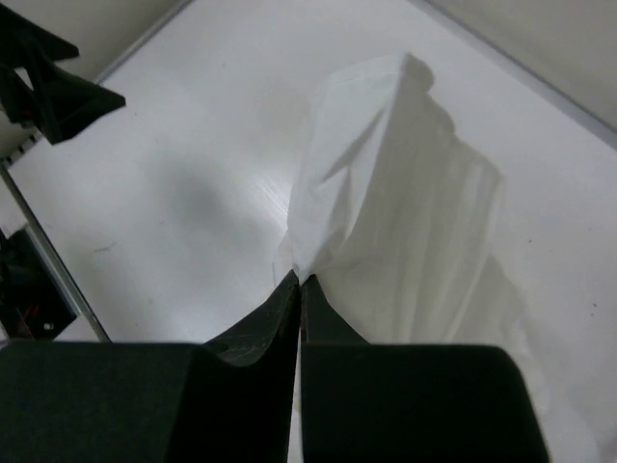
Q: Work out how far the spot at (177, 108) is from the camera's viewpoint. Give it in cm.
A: 64.1 centimeters, roughly.
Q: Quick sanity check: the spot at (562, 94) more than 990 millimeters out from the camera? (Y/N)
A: N.
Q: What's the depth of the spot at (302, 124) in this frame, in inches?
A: 23.2 inches from the camera.
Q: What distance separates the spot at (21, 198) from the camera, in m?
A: It's roughly 0.664 meters from the lens.
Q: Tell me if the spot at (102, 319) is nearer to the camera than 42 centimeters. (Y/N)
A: N.
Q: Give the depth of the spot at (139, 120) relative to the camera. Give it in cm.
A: Maybe 65.1 centimeters.
